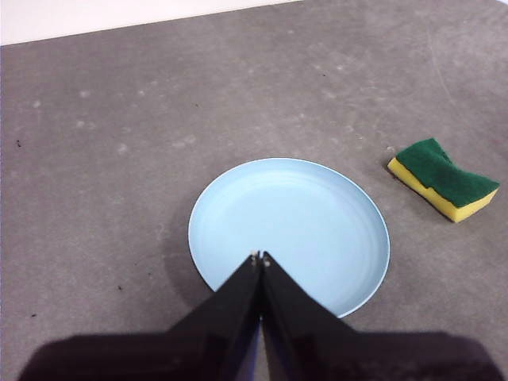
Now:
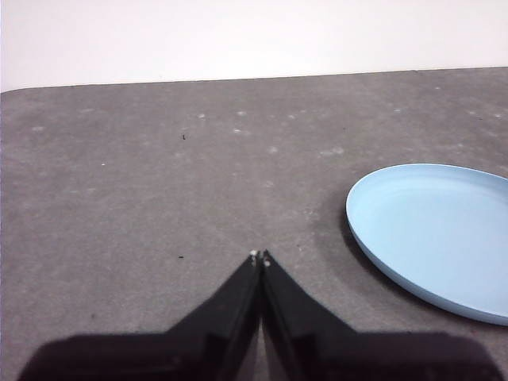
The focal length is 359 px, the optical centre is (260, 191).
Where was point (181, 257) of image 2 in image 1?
[34, 315]
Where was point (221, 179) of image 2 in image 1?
[67, 202]
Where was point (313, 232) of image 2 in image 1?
[163, 255]
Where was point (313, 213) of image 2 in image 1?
[163, 230]
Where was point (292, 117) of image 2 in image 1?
[142, 93]
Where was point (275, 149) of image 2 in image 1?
[125, 147]
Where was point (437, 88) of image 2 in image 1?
[291, 32]
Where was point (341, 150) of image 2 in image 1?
[193, 138]
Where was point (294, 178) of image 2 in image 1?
[145, 187]
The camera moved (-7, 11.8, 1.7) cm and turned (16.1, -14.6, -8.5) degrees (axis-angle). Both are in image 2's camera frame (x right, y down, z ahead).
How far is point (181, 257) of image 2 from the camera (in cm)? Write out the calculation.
In image 1: (34, 315)
Lens distortion: small
With the camera's turn undone = (34, 315) rotated by (-16.1, 14.6, 8.5) degrees = (105, 387)
Parallax in y = 387 - 257 = 130 px
Pixels from centre = 387 - 191 = 196 px
Depth = (focal length × move down - pixels from centre × move ahead) / parallax = (359 × 11.8 - 196 × 1.7) / 130 = (4236.2 - 333.2) / 130 = 3903 / 130 = 30.0 cm
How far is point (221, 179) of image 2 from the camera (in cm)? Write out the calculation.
In image 1: (67, 202)
Lens distortion: small
With the camera's turn undone = (67, 202) rotated by (-16.1, 14.6, 8.5) degrees = (161, 279)
Parallax in y = 279 - 179 = 100 px
Pixels from centre = 279 - 191 = 88 px
Depth = (focal length × move down - pixels from centre × move ahead) / parallax = (359 × 11.8 - 88 × 1.7) / 100 = (4236.2 - 149.6) / 100 = 4086.6 / 100 = 40.9 cm
